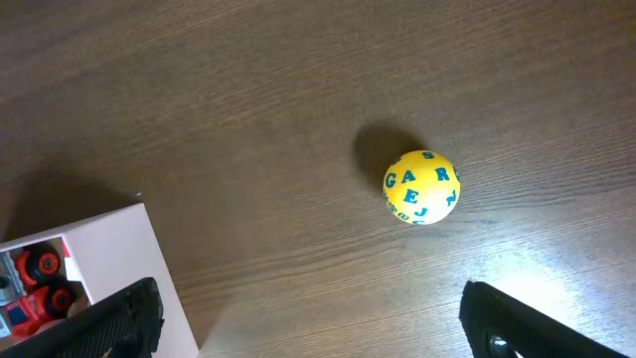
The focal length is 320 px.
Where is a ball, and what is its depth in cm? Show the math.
Location: (422, 185)
Edge pixels: (384, 187), (459, 187)
Span in pixels = 459 − 384 = 75 px
Real span ≈ 6.2 cm
Depth = focal length × real span / span in pixels = 320 × 6.2 / 75 = 26.5 cm
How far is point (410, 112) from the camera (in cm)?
31.4
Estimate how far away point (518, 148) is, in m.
0.312
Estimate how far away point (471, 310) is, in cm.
9.1
